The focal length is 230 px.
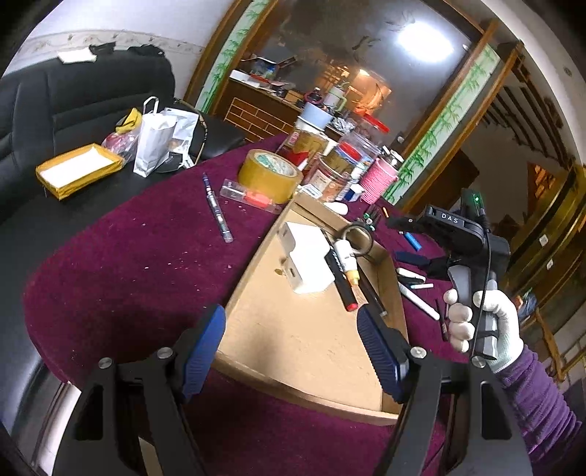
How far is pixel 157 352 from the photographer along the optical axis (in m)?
0.072

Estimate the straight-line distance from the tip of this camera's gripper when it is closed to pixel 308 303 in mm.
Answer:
125

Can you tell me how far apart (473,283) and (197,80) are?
5.740 feet

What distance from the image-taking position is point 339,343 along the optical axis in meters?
0.230

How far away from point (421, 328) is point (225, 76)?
159.1cm

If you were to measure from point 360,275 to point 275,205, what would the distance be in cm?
17.5

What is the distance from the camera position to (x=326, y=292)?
0.280 meters

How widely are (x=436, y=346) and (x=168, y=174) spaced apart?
1017 millimetres

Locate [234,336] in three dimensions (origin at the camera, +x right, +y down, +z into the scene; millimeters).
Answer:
(-49, 78, 180)

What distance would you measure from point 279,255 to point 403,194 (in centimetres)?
148.9

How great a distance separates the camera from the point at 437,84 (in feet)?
3.098

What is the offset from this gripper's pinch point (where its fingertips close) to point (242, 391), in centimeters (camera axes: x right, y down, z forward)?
(-3.8, 8.0, 1.7)

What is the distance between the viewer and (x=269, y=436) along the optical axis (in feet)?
0.419

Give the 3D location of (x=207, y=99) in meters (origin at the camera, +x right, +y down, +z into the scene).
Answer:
(-0.609, -1.067, 1.300)

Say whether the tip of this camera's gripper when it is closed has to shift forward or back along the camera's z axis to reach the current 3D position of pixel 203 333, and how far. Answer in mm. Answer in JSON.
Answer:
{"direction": "back", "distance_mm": 40}

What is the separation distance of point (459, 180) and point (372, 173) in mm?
4999

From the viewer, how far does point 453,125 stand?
107.5 centimetres

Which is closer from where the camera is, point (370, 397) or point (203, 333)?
point (203, 333)

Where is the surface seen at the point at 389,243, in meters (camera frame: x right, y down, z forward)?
(0.249, -0.007, 0.536)

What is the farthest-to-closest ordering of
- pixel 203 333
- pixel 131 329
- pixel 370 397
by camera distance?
pixel 370 397 > pixel 131 329 > pixel 203 333

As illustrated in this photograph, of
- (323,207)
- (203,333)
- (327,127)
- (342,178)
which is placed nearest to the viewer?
(203,333)

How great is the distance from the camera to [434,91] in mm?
986

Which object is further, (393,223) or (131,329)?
(393,223)

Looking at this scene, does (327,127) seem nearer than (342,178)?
No

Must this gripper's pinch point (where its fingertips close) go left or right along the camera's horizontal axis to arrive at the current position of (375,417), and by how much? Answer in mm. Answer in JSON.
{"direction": "right", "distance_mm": 73}

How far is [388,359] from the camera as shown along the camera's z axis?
0.240 feet

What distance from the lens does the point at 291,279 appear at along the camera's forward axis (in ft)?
0.842
